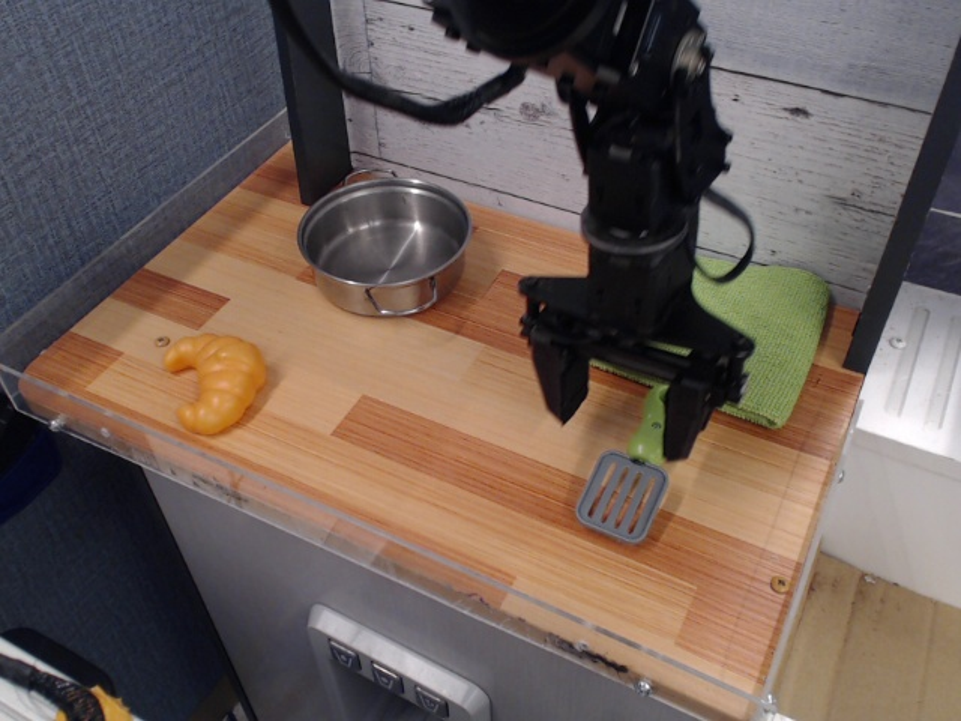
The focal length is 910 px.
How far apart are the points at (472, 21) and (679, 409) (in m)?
0.192
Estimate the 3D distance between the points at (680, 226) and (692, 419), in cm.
8.3
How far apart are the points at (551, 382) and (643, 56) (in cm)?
17.2
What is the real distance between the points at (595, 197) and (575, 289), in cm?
6.1
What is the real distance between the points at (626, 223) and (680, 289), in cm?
5.8
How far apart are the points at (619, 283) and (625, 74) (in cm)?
10.6
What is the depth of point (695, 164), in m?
0.319
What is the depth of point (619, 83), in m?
0.266
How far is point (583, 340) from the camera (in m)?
0.393
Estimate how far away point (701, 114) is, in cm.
30.9
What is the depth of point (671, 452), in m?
0.395
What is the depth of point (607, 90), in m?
0.283
